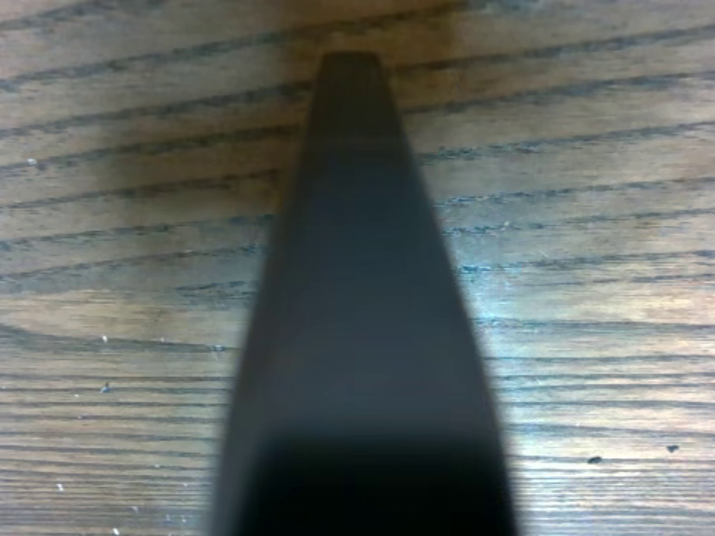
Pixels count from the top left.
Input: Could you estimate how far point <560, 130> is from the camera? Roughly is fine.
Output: 77 mm
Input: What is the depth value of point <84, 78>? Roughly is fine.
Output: 75 mm
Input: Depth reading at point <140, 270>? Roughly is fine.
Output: 93 mm
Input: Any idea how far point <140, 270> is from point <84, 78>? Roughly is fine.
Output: 35 mm
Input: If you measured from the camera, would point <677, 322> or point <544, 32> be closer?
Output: Point <544, 32>
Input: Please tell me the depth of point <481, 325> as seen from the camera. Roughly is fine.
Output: 97 mm
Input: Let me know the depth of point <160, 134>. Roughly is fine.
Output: 79 mm
